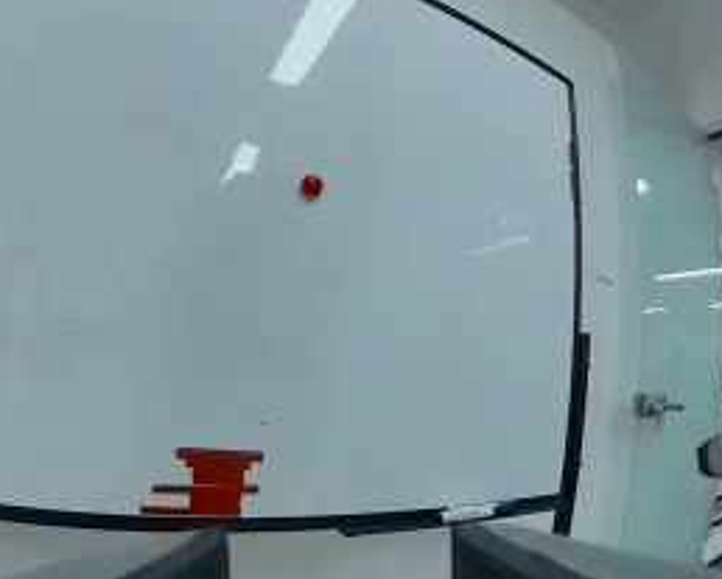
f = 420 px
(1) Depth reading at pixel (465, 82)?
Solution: Roughly 73.2 cm from the viewpoint.
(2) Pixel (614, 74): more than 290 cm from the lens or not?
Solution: nope
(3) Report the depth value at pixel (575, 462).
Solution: Around 74.7 cm.
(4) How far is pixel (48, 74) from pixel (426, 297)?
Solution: I'd say 60.2 cm.
